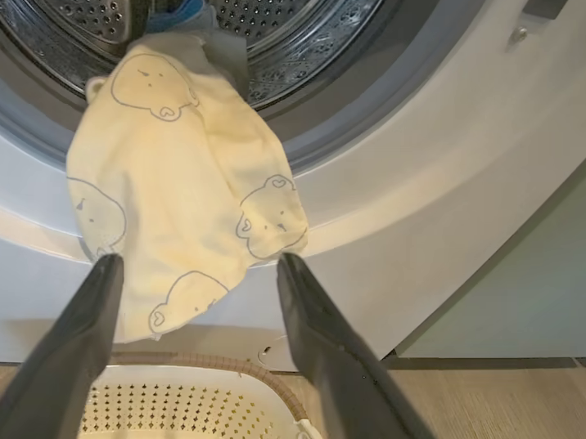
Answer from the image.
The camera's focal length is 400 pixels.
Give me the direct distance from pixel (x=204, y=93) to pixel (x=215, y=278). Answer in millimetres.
Straight line: 155 millimetres.

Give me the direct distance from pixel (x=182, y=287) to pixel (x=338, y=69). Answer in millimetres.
Straight line: 201 millimetres.

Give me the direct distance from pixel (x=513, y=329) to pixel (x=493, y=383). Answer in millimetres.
Straight line: 177 millimetres.

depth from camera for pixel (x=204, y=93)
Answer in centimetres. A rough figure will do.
The camera is 33 centimetres from pixel (x=204, y=93).

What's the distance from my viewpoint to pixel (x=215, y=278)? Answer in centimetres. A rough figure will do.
That's 29 centimetres.

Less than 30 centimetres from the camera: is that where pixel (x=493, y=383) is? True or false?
false

